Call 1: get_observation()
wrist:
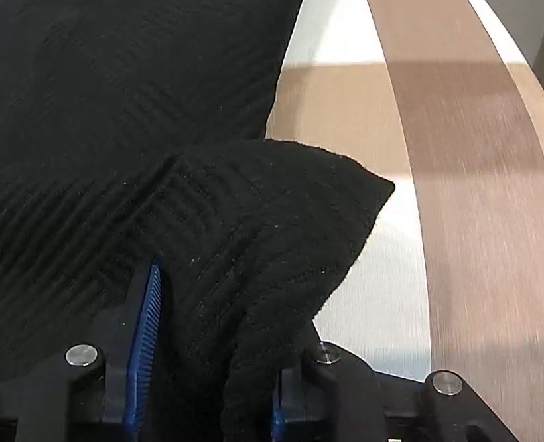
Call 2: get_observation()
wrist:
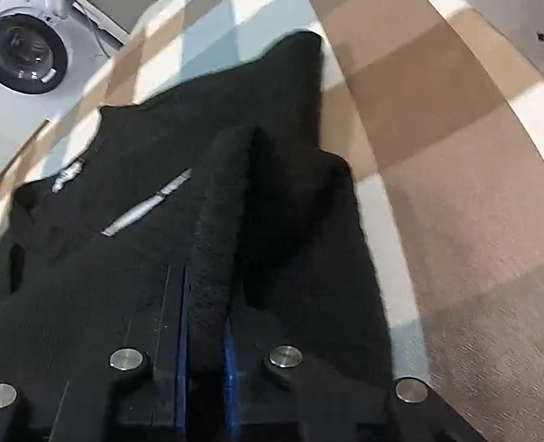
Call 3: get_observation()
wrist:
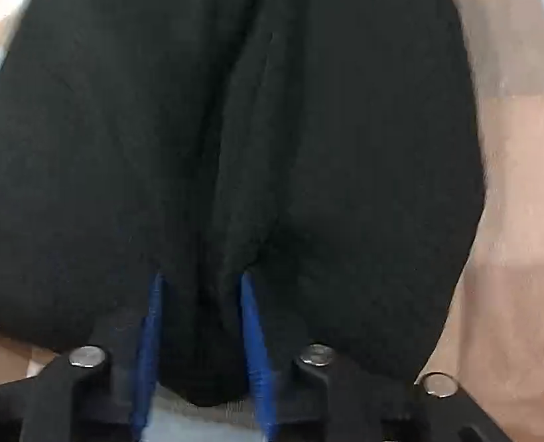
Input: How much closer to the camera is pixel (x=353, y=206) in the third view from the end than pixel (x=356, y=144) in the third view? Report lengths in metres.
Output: 0.057 m
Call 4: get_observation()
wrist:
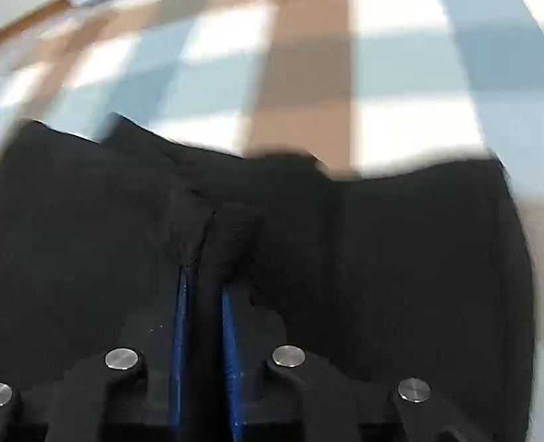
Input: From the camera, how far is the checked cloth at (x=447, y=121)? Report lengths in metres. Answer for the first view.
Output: around 0.170 m
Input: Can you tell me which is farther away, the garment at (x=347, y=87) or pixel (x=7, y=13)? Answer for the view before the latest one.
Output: pixel (x=7, y=13)
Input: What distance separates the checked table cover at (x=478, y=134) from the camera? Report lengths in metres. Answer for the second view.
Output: around 0.158 m
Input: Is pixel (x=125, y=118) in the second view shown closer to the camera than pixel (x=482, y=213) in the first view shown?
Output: no
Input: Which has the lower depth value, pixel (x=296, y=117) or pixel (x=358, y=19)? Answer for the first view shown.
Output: pixel (x=296, y=117)
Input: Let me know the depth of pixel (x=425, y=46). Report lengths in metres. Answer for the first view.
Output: around 0.193 m
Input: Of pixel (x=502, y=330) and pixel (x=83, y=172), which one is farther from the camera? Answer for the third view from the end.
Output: pixel (x=83, y=172)
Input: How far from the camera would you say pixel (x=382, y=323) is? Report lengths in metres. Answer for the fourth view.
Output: around 0.148 m
